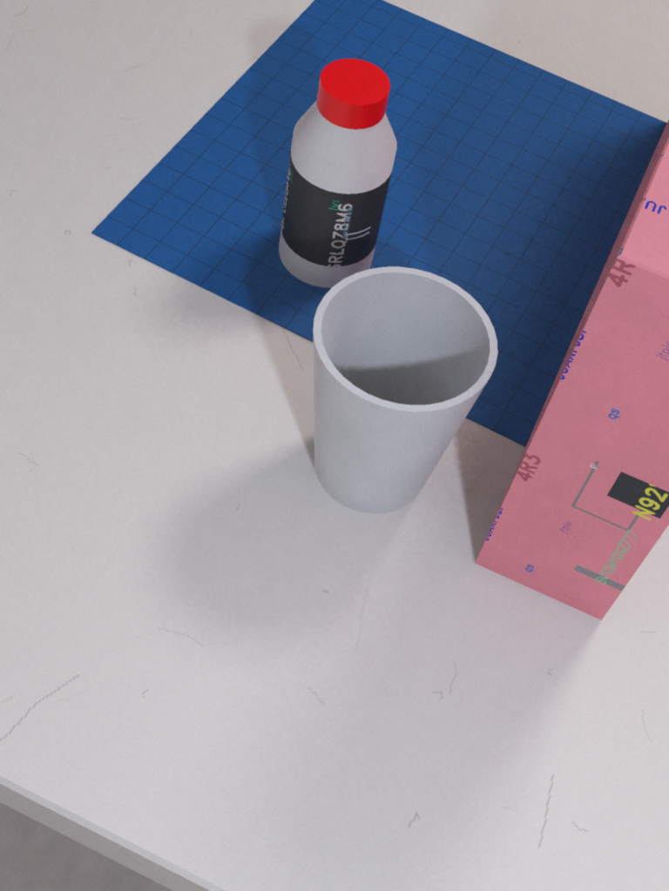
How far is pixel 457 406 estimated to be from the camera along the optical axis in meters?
0.434

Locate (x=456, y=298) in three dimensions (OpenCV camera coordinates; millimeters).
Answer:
(48, -58, 465)

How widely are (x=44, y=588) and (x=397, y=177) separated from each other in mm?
292

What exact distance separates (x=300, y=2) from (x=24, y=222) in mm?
237

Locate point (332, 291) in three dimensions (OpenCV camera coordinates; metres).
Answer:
(-0.001, -0.059, 0.455)

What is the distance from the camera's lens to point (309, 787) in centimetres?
43.6

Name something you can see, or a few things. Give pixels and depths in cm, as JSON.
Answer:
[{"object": "cup", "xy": [398, 362], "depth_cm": 50.1}]

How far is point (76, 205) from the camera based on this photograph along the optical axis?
0.585 meters

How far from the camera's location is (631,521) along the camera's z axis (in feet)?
1.423

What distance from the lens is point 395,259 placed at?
0.590m

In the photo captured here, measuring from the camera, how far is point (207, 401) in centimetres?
52.8

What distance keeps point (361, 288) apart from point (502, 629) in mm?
149

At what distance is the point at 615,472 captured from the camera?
0.417 m

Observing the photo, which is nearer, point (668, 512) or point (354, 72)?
point (668, 512)

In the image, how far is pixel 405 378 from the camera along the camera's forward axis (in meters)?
0.506

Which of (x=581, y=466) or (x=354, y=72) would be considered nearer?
(x=581, y=466)

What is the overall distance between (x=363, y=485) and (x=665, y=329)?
16.2 centimetres
